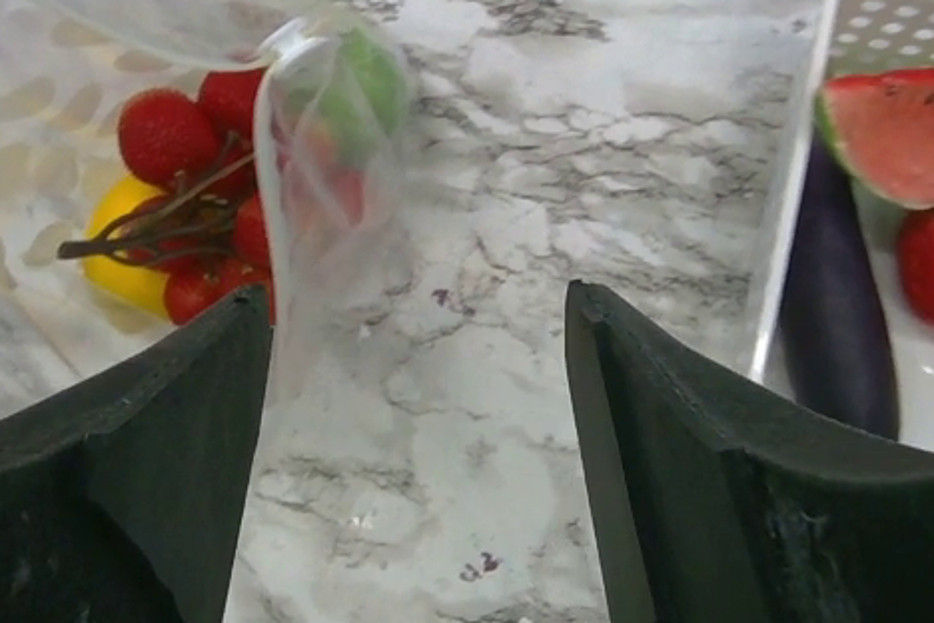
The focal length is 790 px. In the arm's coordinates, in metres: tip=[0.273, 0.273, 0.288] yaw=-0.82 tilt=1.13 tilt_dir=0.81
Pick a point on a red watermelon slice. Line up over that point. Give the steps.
Red watermelon slice: at (931, 136)
Where the gripper would land: (510, 372)
Gap right in the image ~ 0.182 m
Gap up in the image ~ 0.086 m
Image right, in the arm's axes = (cos(yaw), sin(yaw)) = (cos(-0.82), sin(-0.82)) = (0.682, -0.731)
Image up, in the arm's axes = (-sin(yaw), cos(yaw)) = (0.731, 0.682)
Move = gap right * image right + gap up * image up = 0.182 * (0.682, -0.731) + 0.086 * (0.731, 0.682) = (0.187, -0.074) m
New position = tip + move = (0.273, 0.273) + (0.187, -0.074) = (0.460, 0.199) m
Length of the move = sqrt(0.187**2 + (-0.074)**2) = 0.201 m
Lined up before moving (within 0.02 m)? 0.201 >= 0.02, so no
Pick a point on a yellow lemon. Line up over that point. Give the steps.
Yellow lemon: at (140, 286)
Where the gripper would land: (510, 372)
Gap right in the image ~ -0.172 m
Gap up in the image ~ 0.040 m
Image right, in the arm's axes = (cos(yaw), sin(yaw)) = (cos(-0.82), sin(-0.82)) = (0.682, -0.731)
Image up, in the arm's axes = (-sin(yaw), cos(yaw)) = (0.731, 0.682)
Move = gap right * image right + gap up * image up = -0.172 * (0.682, -0.731) + 0.040 * (0.731, 0.682) = (-0.088, 0.153) m
New position = tip + move = (0.273, 0.273) + (-0.088, 0.153) = (0.185, 0.426) m
Length of the move = sqrt((-0.088)**2 + 0.153**2) = 0.177 m
Lined up before moving (within 0.02 m)? 0.177 >= 0.02, so no
